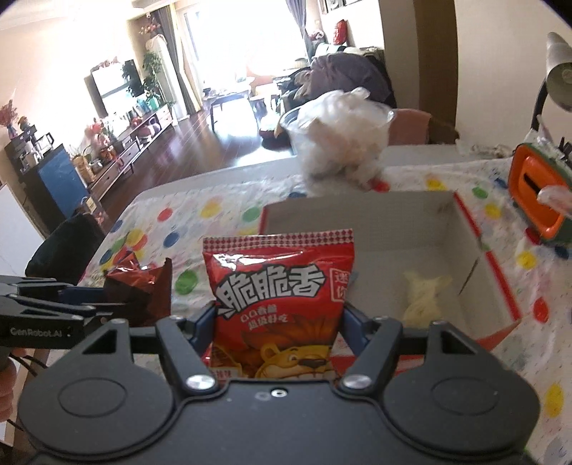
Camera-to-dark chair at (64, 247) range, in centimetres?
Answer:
Approx. 63.2 centimetres.
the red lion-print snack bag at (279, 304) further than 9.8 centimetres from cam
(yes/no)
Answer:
Yes.
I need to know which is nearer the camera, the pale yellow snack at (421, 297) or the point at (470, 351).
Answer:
The point at (470, 351).
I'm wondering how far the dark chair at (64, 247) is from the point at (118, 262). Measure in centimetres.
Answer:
Approx. 35.2 centimetres.
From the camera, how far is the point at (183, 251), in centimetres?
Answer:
Approx. 48.9 centimetres.
